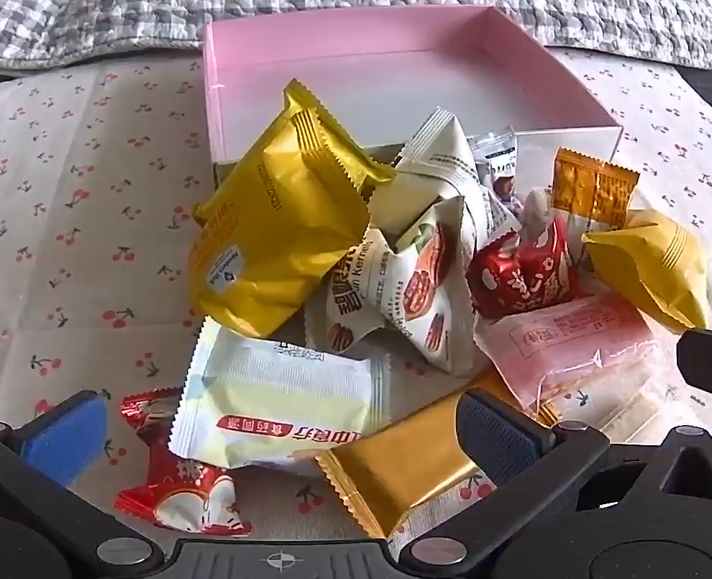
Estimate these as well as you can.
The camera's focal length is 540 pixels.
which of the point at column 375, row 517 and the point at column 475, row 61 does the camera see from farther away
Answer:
The point at column 475, row 61
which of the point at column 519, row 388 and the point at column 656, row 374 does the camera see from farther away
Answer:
The point at column 656, row 374
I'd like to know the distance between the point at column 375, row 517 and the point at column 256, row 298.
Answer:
About 0.100 m
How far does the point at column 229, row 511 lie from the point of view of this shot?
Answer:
About 0.193 m
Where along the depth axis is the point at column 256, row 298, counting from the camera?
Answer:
About 0.219 m
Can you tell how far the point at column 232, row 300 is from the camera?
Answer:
About 0.217 m
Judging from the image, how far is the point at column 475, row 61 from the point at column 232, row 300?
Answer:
About 0.331 m
